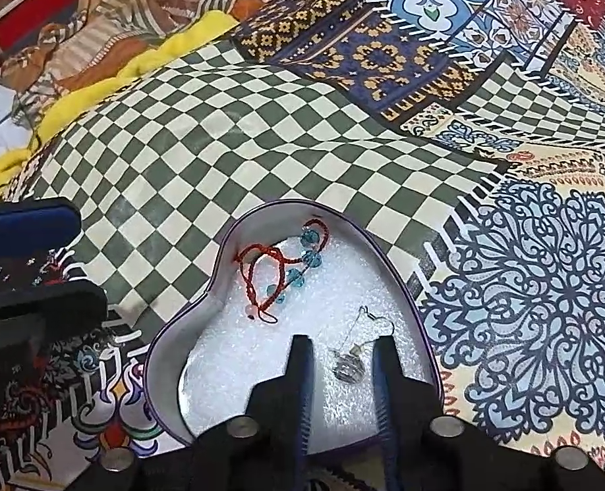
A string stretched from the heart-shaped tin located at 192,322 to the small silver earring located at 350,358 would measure 5.9 centimetres.
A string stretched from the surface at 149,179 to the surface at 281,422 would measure 16.7 centimetres.
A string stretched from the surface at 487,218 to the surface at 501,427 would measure 9.0 centimetres.
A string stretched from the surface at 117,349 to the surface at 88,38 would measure 72.3 centimetres.
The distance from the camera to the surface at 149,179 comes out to 20.9 centimetres.
